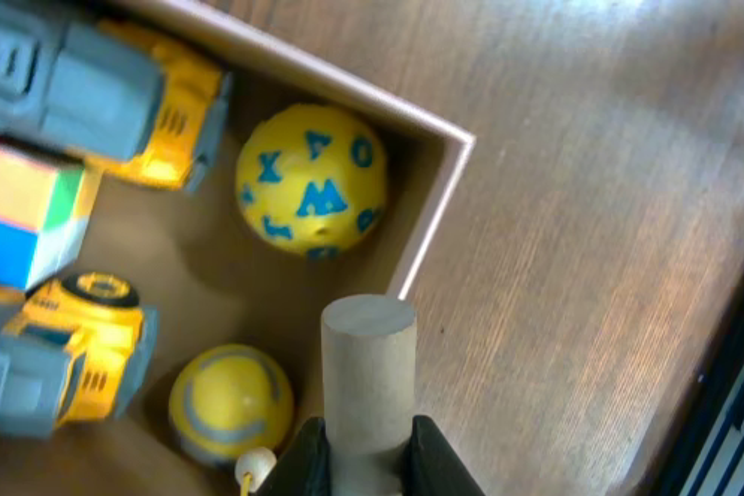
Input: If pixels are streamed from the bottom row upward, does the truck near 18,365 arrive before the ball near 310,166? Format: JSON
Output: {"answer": "yes"}
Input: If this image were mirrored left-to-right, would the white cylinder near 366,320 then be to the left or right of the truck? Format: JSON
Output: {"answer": "left"}
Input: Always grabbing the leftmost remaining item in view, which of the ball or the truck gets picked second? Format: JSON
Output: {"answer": "the ball"}
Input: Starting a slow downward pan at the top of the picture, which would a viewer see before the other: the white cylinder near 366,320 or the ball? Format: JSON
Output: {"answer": "the ball"}
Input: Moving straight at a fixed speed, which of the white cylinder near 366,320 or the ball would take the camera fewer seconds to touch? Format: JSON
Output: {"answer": "the white cylinder"}
